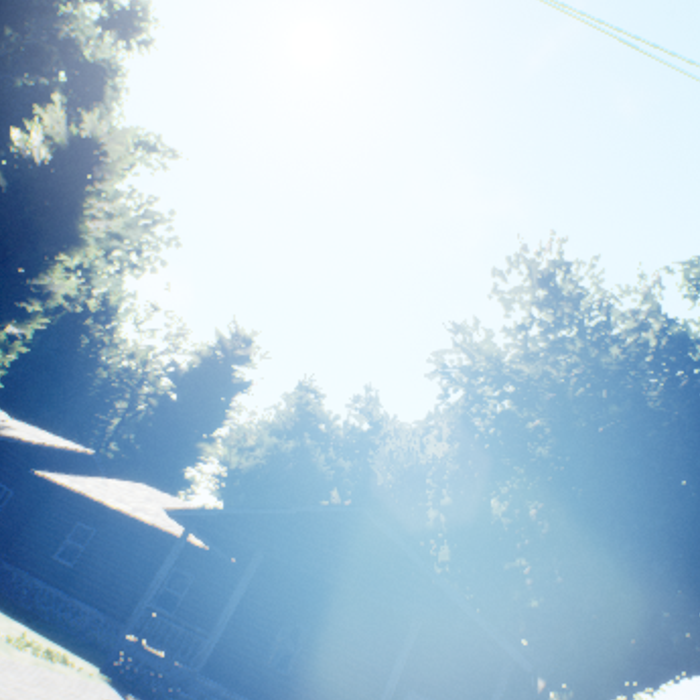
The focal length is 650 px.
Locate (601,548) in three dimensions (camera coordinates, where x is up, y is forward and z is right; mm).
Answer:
(-9359, 28977, 11855)

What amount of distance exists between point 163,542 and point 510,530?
15.4 m

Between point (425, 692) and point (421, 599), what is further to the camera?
point (425, 692)

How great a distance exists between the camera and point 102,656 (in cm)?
2201

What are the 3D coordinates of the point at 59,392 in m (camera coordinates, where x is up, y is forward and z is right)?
(-3.47, 51.60, -21.81)

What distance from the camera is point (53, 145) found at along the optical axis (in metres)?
20.3

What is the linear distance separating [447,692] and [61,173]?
19.3 meters

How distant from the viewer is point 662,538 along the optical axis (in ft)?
101

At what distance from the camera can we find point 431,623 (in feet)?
53.2

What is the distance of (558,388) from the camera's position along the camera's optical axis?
30.9 meters

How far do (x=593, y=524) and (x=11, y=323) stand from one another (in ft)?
84.7

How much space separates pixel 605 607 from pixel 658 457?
7.42m

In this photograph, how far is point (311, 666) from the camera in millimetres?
21167

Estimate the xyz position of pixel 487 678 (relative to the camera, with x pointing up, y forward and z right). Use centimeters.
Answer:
(-1033, 1952, 439)

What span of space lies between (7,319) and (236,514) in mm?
8273

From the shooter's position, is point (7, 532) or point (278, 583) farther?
point (7, 532)

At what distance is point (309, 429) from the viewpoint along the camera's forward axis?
76.2m

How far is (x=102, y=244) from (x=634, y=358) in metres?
31.9

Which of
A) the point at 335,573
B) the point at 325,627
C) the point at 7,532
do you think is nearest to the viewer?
the point at 335,573

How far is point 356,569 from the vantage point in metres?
17.6

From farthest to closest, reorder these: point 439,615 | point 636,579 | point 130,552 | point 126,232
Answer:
point 126,232, point 636,579, point 130,552, point 439,615

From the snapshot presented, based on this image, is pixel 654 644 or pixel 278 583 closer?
pixel 278 583

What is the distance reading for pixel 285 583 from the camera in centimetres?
2222
